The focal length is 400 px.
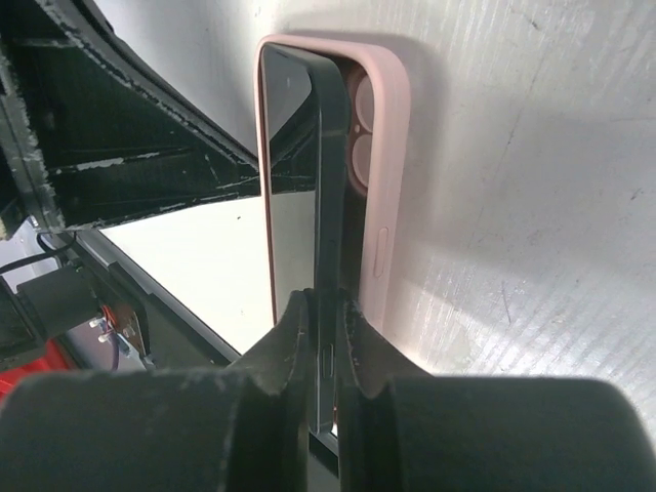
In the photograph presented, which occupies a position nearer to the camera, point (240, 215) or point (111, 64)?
point (111, 64)

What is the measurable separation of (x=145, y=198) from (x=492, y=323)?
0.450ft

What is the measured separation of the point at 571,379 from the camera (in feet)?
0.111

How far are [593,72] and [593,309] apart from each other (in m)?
0.065

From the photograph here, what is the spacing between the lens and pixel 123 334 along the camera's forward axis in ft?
1.409

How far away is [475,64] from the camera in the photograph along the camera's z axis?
0.110m

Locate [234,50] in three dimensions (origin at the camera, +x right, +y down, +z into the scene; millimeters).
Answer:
(-40, -85, 168)

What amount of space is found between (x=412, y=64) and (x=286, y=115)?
0.171 feet

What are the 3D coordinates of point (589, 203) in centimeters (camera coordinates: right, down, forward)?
(7.0, -1.3, 10.6)

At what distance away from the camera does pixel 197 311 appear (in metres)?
0.301

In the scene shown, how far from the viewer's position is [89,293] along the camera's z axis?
413 mm

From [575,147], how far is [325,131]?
0.065 m

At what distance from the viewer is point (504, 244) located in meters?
0.125

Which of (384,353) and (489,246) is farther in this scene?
(489,246)

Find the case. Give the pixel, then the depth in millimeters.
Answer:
[387, 185], 126 millimeters

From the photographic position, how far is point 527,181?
114 millimetres

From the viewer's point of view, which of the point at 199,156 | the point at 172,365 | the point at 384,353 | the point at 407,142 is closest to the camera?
the point at 384,353

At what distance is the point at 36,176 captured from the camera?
0.132 metres
